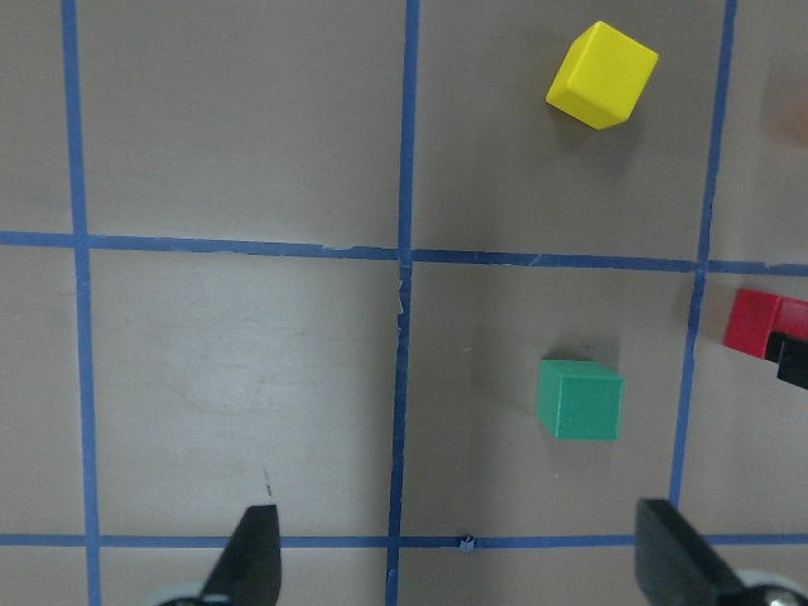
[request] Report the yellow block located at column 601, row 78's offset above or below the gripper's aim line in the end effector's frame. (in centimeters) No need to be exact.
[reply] 18 up
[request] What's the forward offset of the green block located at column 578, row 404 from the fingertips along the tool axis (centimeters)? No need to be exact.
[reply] 27
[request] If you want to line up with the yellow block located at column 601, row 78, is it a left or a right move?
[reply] right
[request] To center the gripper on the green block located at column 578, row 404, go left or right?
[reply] right
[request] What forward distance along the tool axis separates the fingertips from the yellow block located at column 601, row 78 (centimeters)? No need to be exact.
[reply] 26
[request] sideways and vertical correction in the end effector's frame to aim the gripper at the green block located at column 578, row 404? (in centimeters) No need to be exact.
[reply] 11 right, then 5 down
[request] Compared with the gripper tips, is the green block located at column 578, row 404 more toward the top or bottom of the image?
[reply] top
